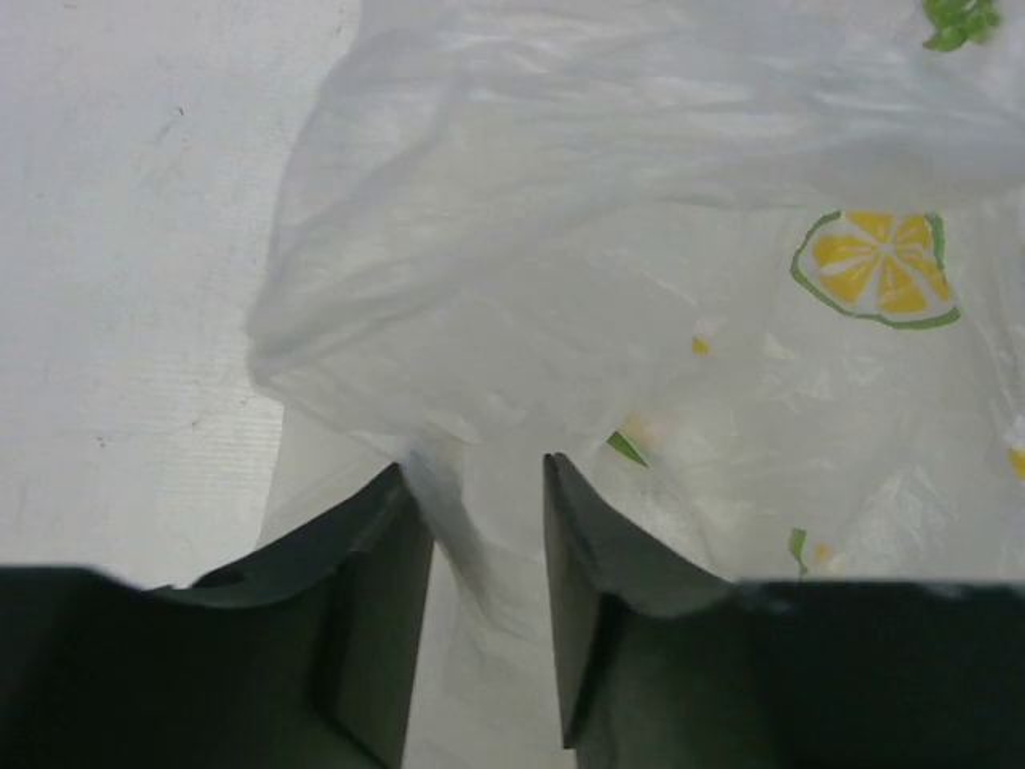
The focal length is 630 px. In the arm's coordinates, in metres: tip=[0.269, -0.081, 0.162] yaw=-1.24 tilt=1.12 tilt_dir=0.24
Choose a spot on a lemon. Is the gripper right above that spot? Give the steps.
Lemon: at (873, 265)
Going straight down, the gripper lands at: (442, 499)
Gap right in the picture ≈ 0.238 m
Gap up in the picture ≈ 0.137 m
Picture right, in the arm's axes = (cos(yaw), sin(yaw)) = (cos(-1.24), sin(-1.24)) = (0.325, -0.946)
Picture up, in the arm's axes = (-sin(yaw), cos(yaw)) = (0.946, 0.325)
Move = gap right * picture right + gap up * picture up = 0.238 * (0.325, -0.946) + 0.137 * (0.946, 0.325) = (0.207, -0.181) m
Goal = tip + move = (0.269, -0.081) + (0.207, -0.181) = (0.476, -0.262) m
Length of the move = sqrt(0.207^2 + (-0.181)^2) = 0.275 m
Lined up (within 0.02 m)? 0.275 >= 0.02, so no
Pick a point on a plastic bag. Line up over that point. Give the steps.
Plastic bag: at (710, 231)
Going straight down, the gripper lands at: (442, 499)
Gap right in the picture ≈ 0.134 m
Gap up in the picture ≈ 0.142 m
Picture right, in the arm's axes = (cos(yaw), sin(yaw)) = (cos(-1.24), sin(-1.24)) = (0.325, -0.946)
Picture up, in the arm's axes = (-sin(yaw), cos(yaw)) = (0.946, 0.325)
Move = gap right * picture right + gap up * picture up = 0.134 * (0.325, -0.946) + 0.142 * (0.946, 0.325) = (0.178, -0.081) m
Goal = tip + move = (0.269, -0.081) + (0.178, -0.081) = (0.447, -0.162) m
Length of the move = sqrt(0.178^2 + (-0.081)^2) = 0.196 m
Lined up to begin with (within 0.02 m)? 0.196 >= 0.02, so no
